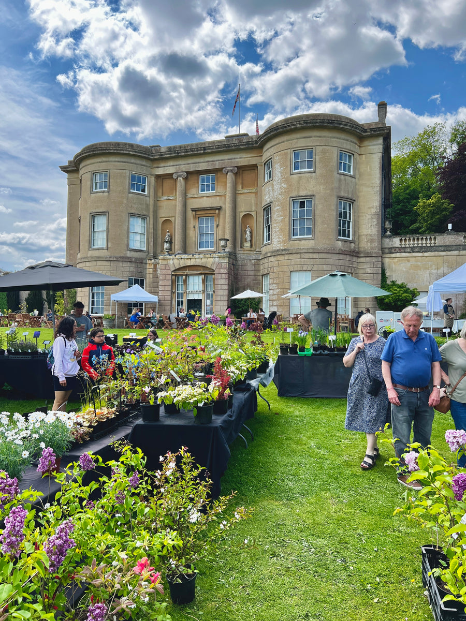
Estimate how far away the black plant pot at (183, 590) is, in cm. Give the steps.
Opposite edges: (183, 575), (182, 604)
Physical span ≈ 18.6 cm
Span in the image = √((183 − 182)² + (604 − 575)²) = 29 px
Focal length ≈ 390 px
Depth = focal length × physical span / span in the image = 390 × 18.6 / 29 = 250.1 cm
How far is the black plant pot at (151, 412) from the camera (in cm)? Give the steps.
Opposite edges: (140, 406), (160, 406)
Physical span ≈ 19.4 cm
Span in the image = 160 − 140 = 20 px
Depth = focal length × physical span / span in the image = 390 × 19.4 / 20 = 378.3 cm
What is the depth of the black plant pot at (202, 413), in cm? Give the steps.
Opposite edges: (204, 405), (204, 424)
Physical span ≈ 18.0 cm
Span in the image = 424 − 405 = 19 px
Depth = focal length × physical span / span in the image = 390 × 18.0 / 19 = 369.5 cm
